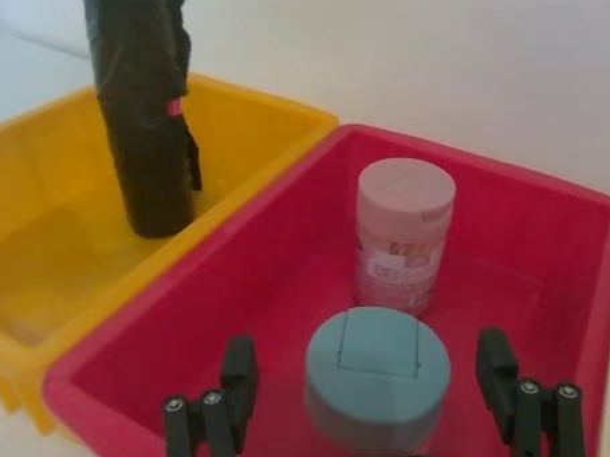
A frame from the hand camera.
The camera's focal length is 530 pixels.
### Distance of the red bin @ (544, 213) from the lens, in millimetres?
300

### Okay, the teal-lidded jar @ (377, 374) versus the spot at (392, 193): which one's closer to the camera?
teal-lidded jar @ (377, 374)

### From where the camera is, is the spot at (228, 396) the more distant one compared to the spot at (530, 111)? Write 1 for yes and 0 for no.
0

